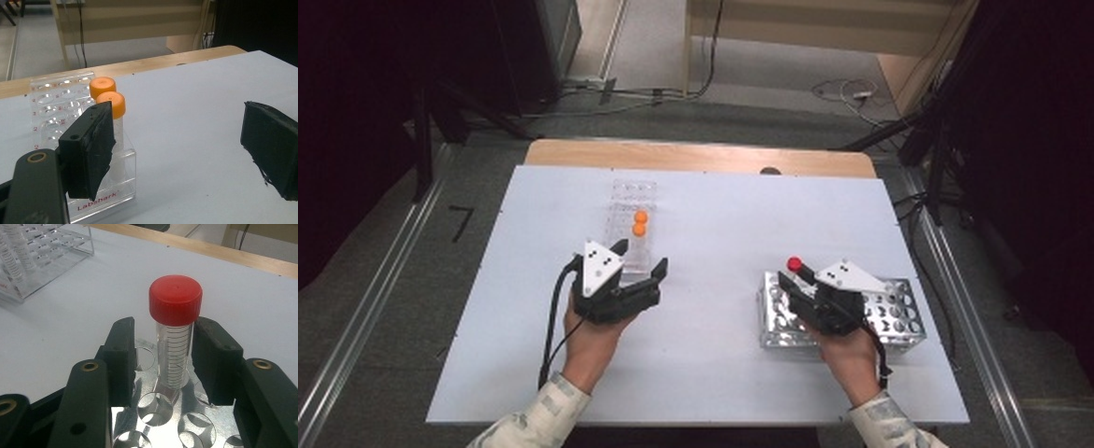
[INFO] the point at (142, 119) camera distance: 31.4 cm
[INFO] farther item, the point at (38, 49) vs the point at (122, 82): the point at (38, 49)
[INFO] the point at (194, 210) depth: 20.6 cm
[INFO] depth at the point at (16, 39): 241.3 cm
